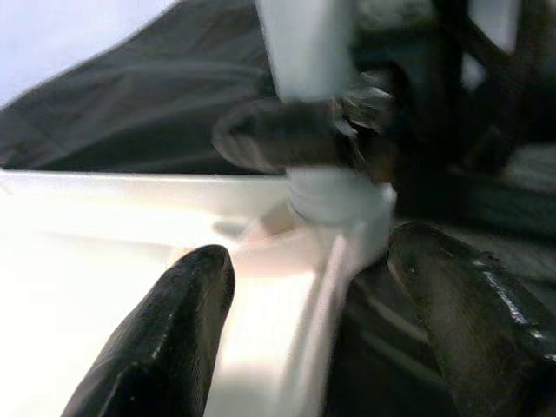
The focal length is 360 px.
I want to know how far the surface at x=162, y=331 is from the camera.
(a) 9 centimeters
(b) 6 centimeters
b
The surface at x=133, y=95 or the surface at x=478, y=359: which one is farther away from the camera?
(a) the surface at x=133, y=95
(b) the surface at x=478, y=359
a
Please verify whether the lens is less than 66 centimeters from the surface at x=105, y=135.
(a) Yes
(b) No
a
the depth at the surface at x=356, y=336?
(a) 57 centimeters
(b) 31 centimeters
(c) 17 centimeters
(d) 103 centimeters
c
